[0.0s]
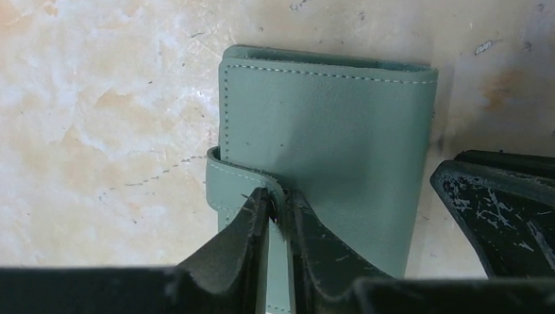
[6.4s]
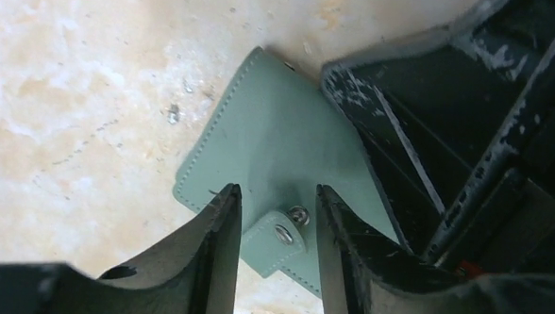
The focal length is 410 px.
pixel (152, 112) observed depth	193 millimetres
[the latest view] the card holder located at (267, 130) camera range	164 millimetres
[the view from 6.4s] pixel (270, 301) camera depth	205 millimetres
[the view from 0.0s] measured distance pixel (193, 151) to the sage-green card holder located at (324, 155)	64 millimetres
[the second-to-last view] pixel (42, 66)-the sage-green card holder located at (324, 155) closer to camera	the sage-green card holder located at (324, 155)
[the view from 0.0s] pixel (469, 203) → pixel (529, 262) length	22 millimetres
